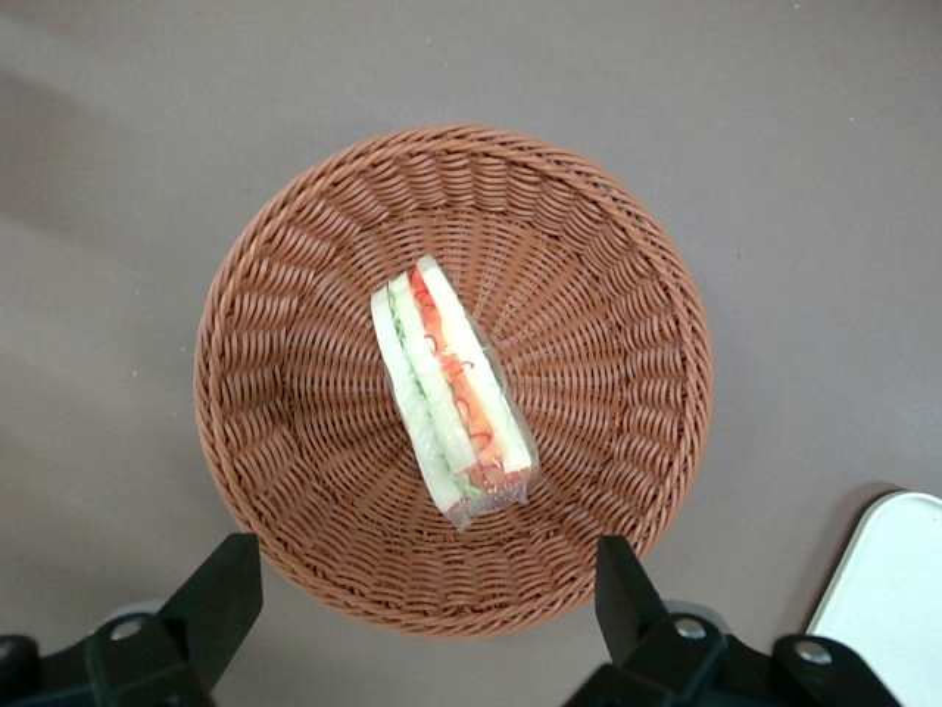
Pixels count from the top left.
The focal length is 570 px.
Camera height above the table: 373 millimeters
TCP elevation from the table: 215 millimeters
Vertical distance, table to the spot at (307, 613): 0 millimeters
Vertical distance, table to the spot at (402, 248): 16 millimeters
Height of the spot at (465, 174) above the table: 38 millimeters
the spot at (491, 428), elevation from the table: 118 millimeters
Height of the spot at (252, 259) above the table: 56 millimeters
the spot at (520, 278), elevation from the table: 19 millimeters
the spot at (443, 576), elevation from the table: 32 millimeters
